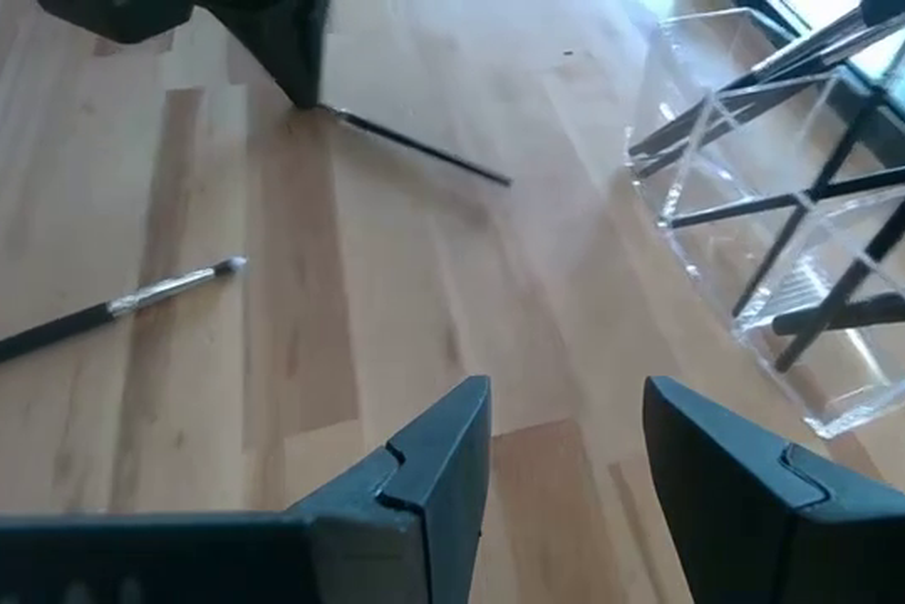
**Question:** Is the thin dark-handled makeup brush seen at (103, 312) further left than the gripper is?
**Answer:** Yes

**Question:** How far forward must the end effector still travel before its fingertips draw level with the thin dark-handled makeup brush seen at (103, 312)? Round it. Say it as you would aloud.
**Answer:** Four inches

